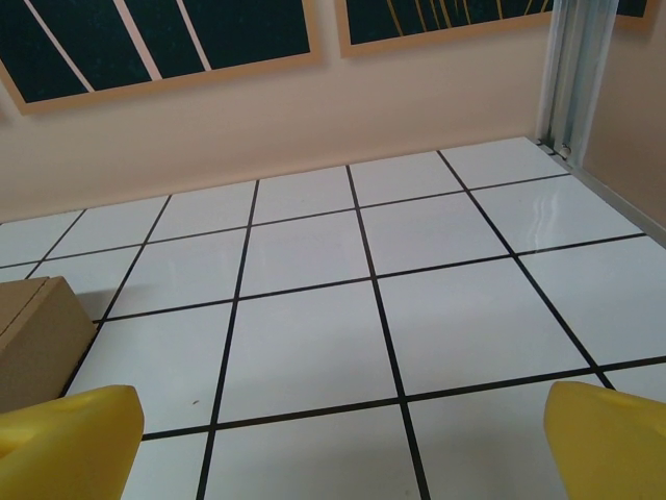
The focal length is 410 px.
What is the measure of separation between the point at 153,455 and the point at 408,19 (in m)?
0.431

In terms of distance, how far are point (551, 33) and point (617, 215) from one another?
23.4 cm

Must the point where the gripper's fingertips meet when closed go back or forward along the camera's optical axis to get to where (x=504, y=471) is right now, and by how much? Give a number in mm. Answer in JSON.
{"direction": "forward", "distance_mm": 81}

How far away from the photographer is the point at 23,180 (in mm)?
477

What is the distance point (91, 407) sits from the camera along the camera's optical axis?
0.257ft

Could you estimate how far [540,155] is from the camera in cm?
40.3

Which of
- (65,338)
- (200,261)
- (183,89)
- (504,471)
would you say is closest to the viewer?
(504,471)

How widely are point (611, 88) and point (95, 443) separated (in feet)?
1.624

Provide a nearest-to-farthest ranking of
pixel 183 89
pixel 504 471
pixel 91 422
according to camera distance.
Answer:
pixel 91 422
pixel 504 471
pixel 183 89

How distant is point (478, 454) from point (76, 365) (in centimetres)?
24.5

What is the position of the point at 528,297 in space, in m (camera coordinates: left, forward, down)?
(-0.121, 0.254, 0.027)

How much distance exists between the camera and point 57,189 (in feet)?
1.589

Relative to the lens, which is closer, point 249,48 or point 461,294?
point 461,294

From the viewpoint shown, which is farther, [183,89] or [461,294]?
[183,89]

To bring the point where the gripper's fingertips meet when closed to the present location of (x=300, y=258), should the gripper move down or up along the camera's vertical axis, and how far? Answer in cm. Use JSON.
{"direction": "up", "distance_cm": 3.1}

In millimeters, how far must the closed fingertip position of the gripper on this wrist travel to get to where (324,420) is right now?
124

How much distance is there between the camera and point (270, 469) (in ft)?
0.626

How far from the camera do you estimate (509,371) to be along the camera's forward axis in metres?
0.214

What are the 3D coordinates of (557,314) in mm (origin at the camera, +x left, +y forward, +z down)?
(-132, 240, 35)

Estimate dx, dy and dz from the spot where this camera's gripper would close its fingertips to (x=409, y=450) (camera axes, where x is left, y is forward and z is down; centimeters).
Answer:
(-3.3, 9.5, 5.6)

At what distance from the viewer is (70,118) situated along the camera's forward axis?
442 millimetres

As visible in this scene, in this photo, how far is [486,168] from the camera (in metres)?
0.398

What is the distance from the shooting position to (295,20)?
406mm

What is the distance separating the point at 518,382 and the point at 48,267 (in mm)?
394

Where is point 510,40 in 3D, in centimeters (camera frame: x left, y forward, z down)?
(-18.7, 42.9, -22.5)

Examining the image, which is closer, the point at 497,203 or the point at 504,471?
the point at 504,471

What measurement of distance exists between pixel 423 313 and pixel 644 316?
0.123m
